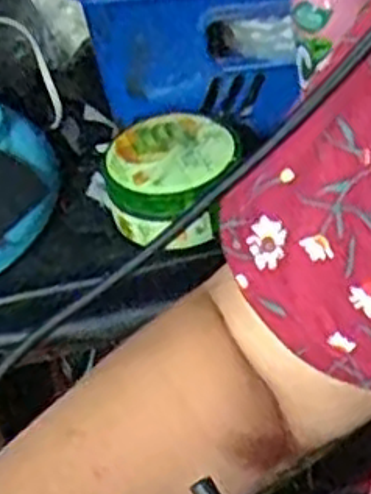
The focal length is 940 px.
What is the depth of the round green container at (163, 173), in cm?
70.0
